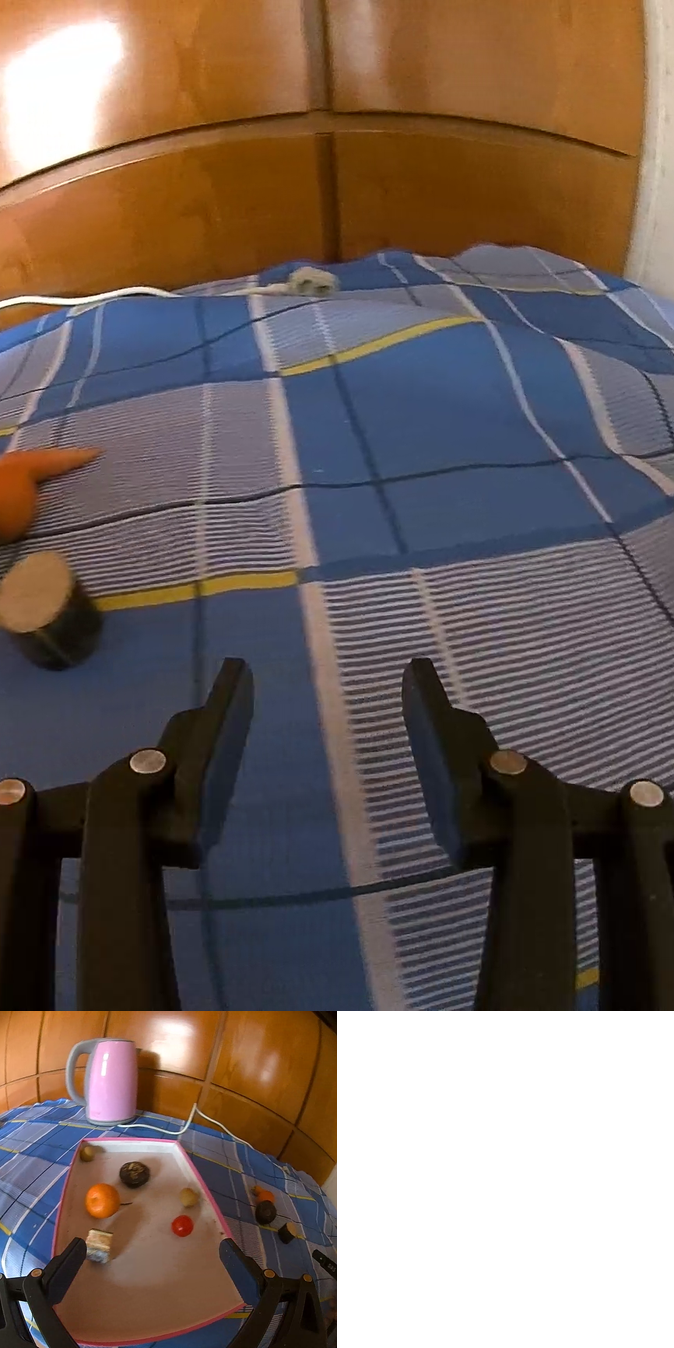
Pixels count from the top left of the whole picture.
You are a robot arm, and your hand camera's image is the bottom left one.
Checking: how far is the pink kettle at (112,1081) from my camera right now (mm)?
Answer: Roughly 316 mm
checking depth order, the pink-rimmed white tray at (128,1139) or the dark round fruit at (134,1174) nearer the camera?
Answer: The dark round fruit
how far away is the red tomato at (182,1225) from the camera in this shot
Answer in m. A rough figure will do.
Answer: Roughly 0.18 m
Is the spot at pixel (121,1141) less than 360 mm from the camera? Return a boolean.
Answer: True
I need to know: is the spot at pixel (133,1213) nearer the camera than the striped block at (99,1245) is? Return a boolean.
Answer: False
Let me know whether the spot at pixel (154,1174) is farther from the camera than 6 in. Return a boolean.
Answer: True
